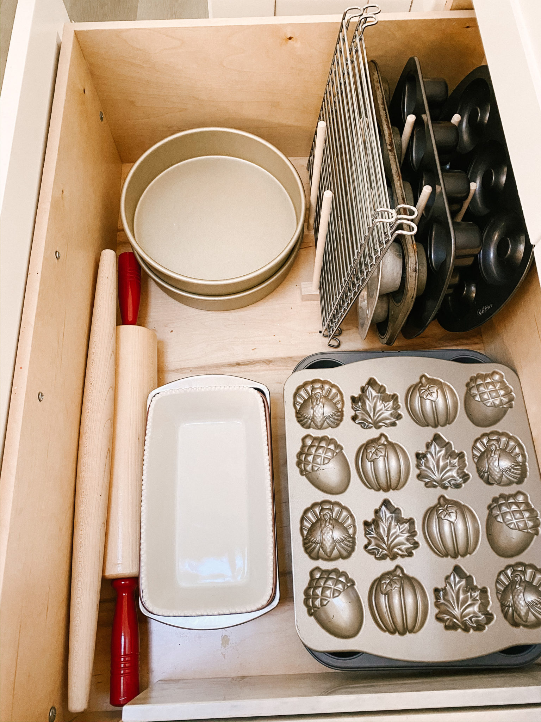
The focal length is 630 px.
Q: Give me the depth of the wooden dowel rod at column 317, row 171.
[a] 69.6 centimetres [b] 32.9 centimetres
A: a
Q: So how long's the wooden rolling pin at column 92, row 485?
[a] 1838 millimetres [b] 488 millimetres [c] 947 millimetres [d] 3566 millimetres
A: b
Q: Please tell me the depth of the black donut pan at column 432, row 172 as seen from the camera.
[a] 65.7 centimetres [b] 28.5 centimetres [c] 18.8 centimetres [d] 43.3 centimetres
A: a
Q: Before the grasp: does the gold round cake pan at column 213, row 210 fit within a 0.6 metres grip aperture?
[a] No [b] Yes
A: b
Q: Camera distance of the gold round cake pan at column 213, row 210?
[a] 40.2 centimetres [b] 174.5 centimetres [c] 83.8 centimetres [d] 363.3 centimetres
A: c
